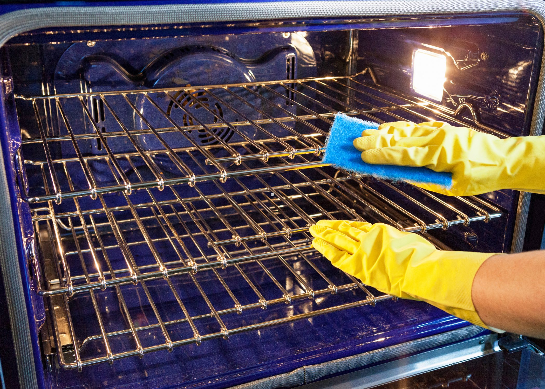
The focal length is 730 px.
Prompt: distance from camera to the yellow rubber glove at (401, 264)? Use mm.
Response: 891

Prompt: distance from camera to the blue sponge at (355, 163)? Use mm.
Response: 909

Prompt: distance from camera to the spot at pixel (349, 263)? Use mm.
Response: 921

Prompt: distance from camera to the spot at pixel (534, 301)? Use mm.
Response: 756

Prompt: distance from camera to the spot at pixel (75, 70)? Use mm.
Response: 1138

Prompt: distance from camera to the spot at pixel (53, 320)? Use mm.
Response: 1017

